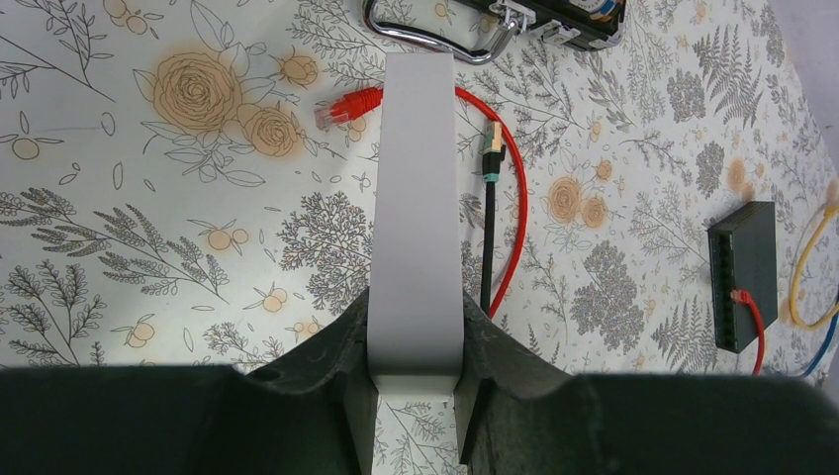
How far in front of the tool tip does the flowery cloth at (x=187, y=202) sit along the gripper's pointing direction, ignoring sideways offset?
[a] 5 centimeters [b] 3 centimeters [c] 12 centimeters [d] 8 centimeters
[d]

For alignment with the flowery cloth, would you move the gripper left or right?
[a] left [b] right
[a]

